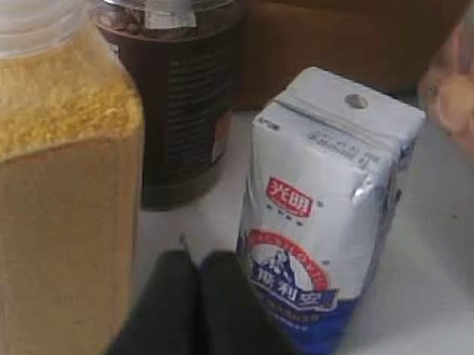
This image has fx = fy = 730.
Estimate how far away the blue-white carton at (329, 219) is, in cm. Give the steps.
True size ≈ 4.8 cm
Opposite edges: (245, 190), (384, 239)
Size in pixels = √((384 − 245)² + (239 − 190)²) = 147 px
Distance from the camera = focal length × true size ÷ size in pixels = 730 × 4.8 ÷ 147 = 23.8 cm
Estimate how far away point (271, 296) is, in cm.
26.5
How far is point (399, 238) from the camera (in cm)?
33.2
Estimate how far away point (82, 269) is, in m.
0.21
